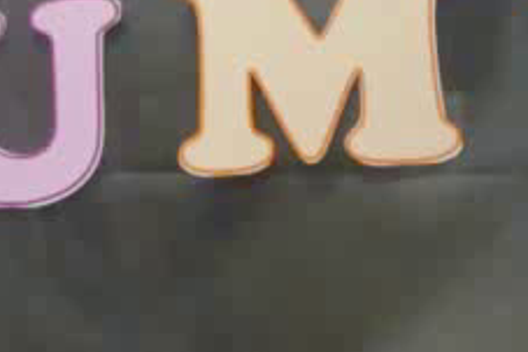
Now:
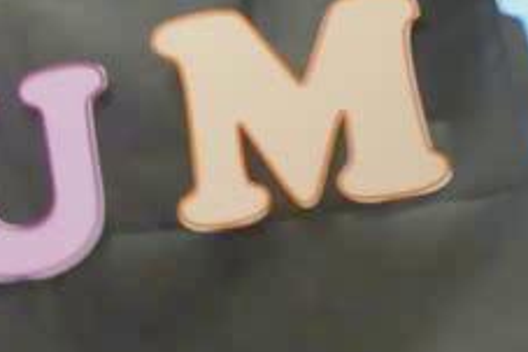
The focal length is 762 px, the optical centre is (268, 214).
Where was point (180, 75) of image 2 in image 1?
[196, 16]
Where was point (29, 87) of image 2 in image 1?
[41, 14]
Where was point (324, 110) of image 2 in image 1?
[339, 67]
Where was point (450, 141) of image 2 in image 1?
[464, 112]
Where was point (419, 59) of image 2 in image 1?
[443, 26]
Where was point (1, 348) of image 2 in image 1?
out of view
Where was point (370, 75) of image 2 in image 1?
[391, 37]
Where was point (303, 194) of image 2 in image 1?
[308, 149]
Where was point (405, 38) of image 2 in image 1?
[431, 4]
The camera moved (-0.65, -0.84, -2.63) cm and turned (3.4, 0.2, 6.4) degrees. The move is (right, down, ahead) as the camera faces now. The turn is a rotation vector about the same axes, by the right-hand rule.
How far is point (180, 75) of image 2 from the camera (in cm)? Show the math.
Same point in image 1: (196, 16)
Lens distortion: too large to triangulate
Depth by eye ≈ 102.7 cm
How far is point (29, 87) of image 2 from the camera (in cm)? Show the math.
Same point in image 1: (41, 14)
Lens distortion: too large to triangulate
Depth by eye ≈ 102.6 cm
